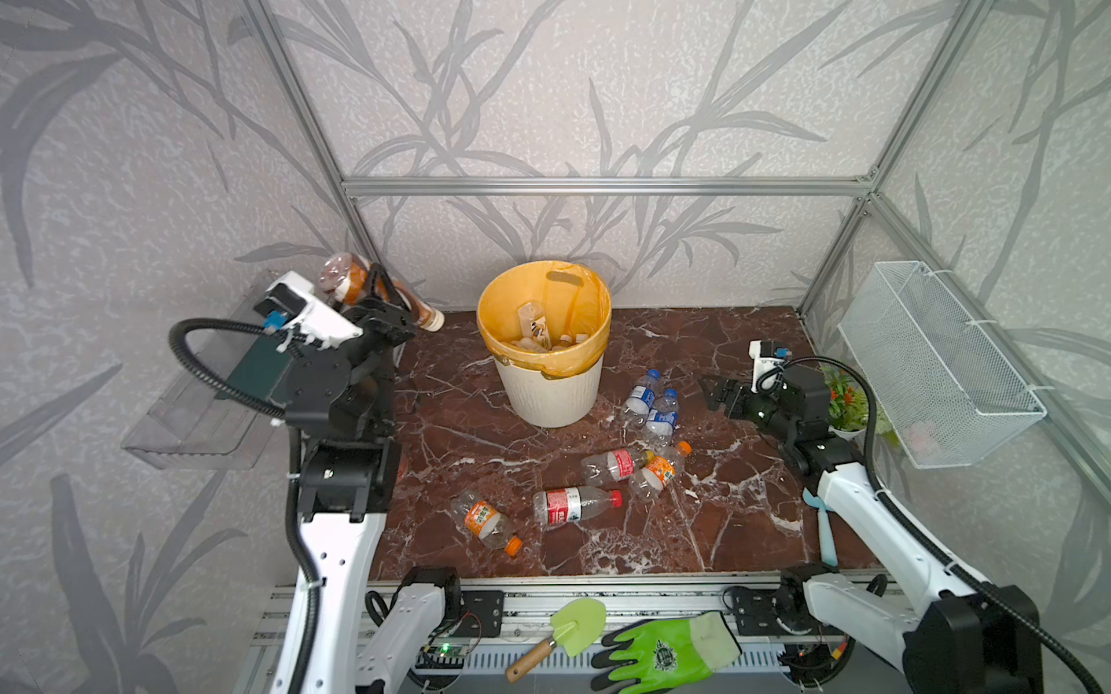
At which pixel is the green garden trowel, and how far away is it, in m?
(575, 624), 0.732 m
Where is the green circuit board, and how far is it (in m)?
(429, 657), 0.730 m
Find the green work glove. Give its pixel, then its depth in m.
(651, 656), 0.696 m
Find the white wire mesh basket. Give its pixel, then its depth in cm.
(961, 409), 61.9 cm
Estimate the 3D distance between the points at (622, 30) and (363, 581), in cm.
90.9
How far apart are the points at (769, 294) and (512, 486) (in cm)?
89.0
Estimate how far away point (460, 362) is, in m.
1.11
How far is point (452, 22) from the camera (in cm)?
74.8
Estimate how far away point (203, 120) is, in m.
0.64
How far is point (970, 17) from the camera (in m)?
0.71
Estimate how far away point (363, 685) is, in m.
0.45
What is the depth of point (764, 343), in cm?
72.2
